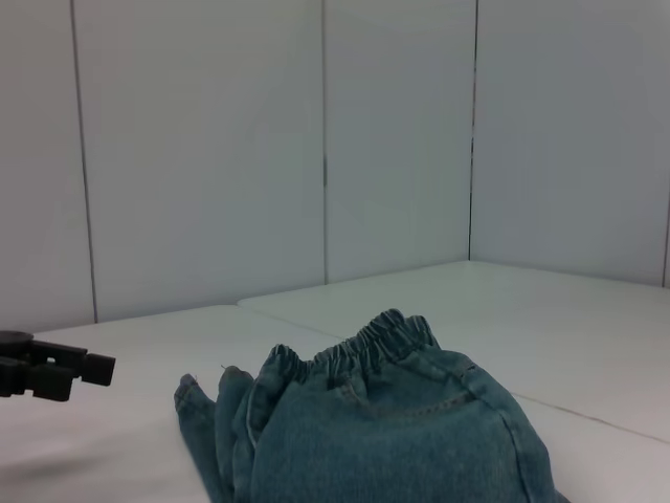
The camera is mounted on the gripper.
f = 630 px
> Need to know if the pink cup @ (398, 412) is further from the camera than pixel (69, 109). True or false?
I'd need a view that shows the pink cup, and this one doesn't.
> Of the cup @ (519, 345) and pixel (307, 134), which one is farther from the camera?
I'd need a view that shows the cup, and this one doesn't.
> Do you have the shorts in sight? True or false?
true
